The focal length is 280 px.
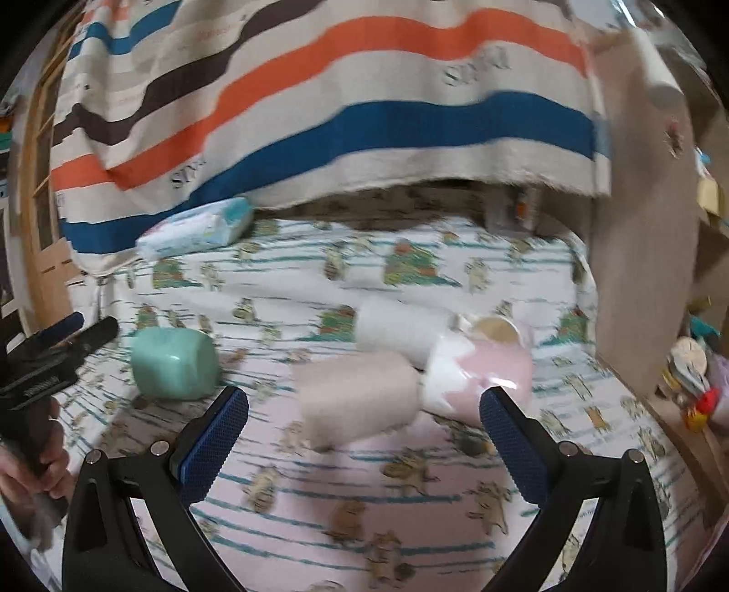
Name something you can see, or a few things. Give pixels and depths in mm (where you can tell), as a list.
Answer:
- white cup [401,331]: 315 mm
- pink-and-white cup [478,373]: 212 mm
- beige cup [358,397]: 216 mm
- shelf [692,373]

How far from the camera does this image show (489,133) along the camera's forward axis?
0.280 m

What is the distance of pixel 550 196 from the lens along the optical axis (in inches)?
15.38

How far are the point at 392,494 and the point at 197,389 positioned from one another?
22.9 cm

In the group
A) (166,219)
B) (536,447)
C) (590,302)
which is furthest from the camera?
(166,219)

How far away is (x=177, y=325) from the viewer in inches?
16.81

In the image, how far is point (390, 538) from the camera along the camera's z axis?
14.4 centimetres

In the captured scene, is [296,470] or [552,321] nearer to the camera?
[296,470]

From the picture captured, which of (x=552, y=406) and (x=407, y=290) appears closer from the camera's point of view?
(x=552, y=406)

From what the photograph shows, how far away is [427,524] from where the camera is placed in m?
0.153

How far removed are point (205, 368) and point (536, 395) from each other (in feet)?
1.269

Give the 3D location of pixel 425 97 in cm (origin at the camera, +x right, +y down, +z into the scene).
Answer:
(8.0, -27.5, 28.3)

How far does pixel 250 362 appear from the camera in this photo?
1.196 ft

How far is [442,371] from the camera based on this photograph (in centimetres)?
22.3

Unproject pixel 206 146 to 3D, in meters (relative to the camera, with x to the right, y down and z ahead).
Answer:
(-0.277, -0.283, 0.373)

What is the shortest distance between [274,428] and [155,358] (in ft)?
0.507

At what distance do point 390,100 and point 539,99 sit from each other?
185mm

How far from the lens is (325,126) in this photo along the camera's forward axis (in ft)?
1.057
